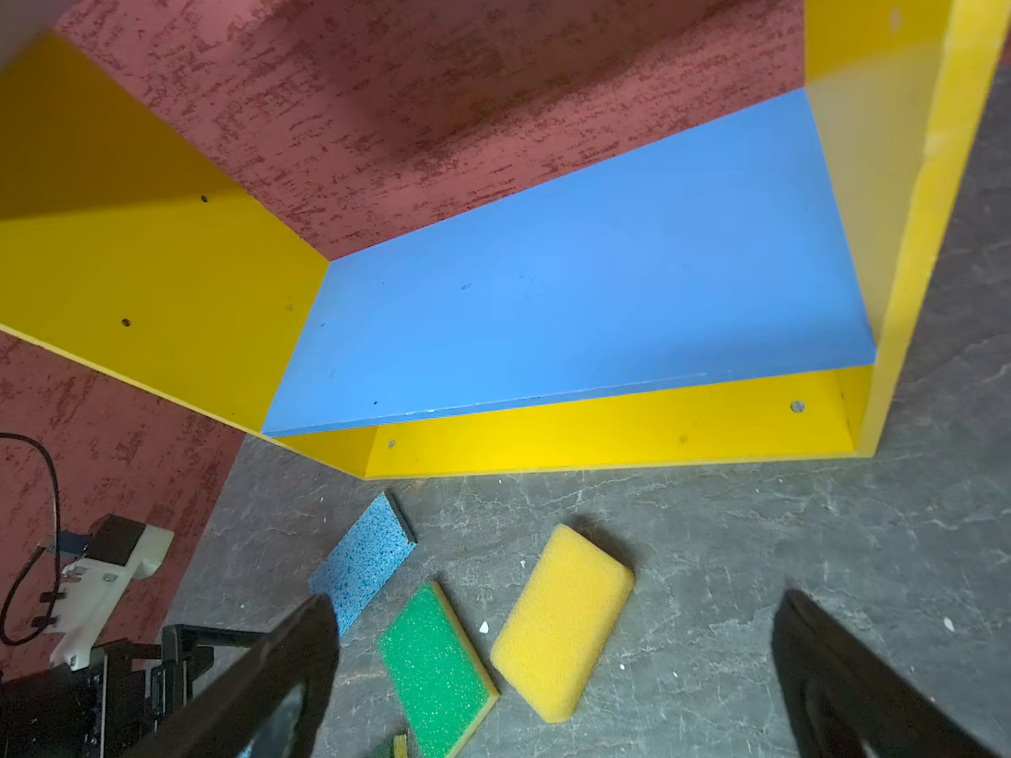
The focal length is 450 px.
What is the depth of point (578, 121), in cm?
52.6
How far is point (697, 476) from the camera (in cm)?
36.5
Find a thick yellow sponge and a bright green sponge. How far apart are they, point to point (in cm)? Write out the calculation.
Thick yellow sponge: at (563, 619), depth ≈ 33.6 cm
Bright green sponge: at (447, 694), depth ≈ 35.5 cm
Offset across the image ≈ 11.2 cm
Depth offset = 35.5 - 33.6 = 1.9 cm
Total distance = √(offset across the image² + depth offset²) = √(11.2² + 1.9²) = 11.4 cm
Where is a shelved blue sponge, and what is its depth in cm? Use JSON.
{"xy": [377, 545], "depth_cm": 46.6}
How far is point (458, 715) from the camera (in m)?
0.344
